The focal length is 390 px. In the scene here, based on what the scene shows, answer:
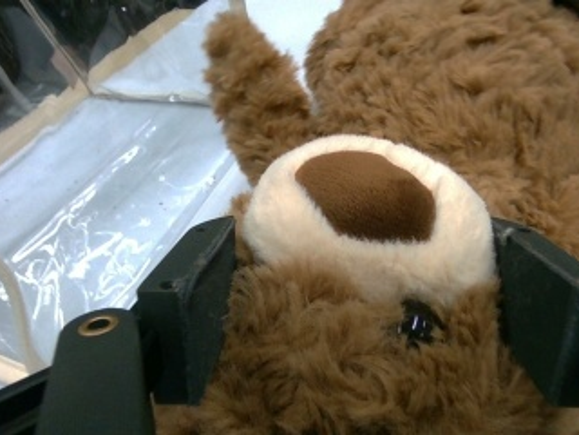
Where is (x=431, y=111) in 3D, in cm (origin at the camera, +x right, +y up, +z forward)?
(5.4, 4.0, 14.5)

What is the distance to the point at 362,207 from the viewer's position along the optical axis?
0.316 ft

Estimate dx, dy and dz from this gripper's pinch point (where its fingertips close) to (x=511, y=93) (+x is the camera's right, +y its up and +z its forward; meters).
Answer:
(0.061, 0.053, 0.023)

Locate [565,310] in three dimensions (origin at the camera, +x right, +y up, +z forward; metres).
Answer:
(0.050, -0.017, 0.067)

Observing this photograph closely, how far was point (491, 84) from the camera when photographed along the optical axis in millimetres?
139

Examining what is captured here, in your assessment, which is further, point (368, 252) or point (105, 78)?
point (105, 78)

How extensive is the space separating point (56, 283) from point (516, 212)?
0.831 feet

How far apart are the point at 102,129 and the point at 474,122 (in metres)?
0.32

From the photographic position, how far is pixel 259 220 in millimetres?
102

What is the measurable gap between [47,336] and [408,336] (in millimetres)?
215

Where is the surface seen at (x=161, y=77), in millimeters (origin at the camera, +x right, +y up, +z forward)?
(-125, 138, 398)

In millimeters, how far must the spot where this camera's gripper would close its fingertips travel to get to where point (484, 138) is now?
66

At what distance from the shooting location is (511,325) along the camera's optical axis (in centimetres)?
8.4

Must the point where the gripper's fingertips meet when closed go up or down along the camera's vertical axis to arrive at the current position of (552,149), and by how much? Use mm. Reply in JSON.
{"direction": "up", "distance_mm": 29}

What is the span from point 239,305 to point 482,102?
11.3cm

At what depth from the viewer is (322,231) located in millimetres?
96

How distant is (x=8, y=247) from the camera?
11.07 inches

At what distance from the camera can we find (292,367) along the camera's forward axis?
0.279 ft

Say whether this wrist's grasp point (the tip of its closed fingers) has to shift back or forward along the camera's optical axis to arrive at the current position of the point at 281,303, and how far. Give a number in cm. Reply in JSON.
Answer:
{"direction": "back", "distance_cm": 2.2}

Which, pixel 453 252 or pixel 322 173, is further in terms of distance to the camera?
pixel 322 173

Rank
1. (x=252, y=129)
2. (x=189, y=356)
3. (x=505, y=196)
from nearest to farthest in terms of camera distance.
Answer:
1. (x=189, y=356)
2. (x=505, y=196)
3. (x=252, y=129)

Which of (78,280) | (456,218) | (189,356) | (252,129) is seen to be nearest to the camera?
(189,356)

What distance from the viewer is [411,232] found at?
0.303 feet

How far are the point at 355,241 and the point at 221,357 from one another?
0.132ft

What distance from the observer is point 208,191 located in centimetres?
27.9

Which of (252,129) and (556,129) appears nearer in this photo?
(556,129)

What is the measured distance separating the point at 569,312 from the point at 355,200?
51 mm
